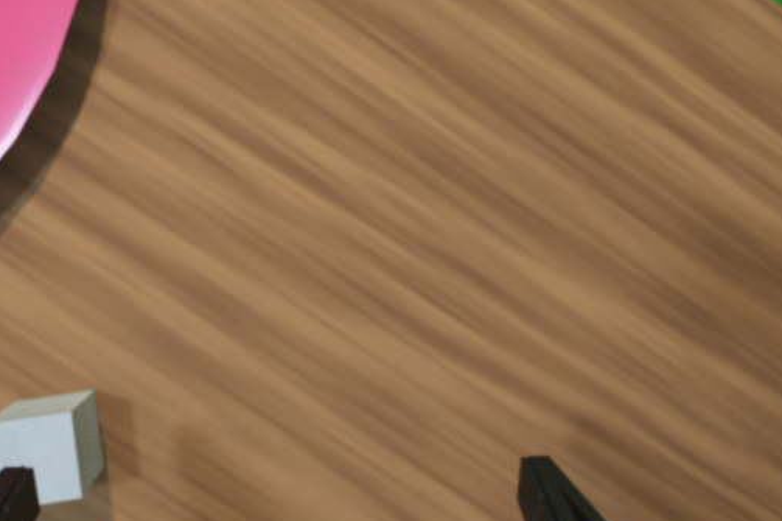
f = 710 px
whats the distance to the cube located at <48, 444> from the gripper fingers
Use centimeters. 7.1cm
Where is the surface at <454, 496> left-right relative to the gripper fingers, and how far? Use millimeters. 50mm to the right
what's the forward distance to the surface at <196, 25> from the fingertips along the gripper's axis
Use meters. 0.092m
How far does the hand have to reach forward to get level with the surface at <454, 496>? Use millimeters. 48mm
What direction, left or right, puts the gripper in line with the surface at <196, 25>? left
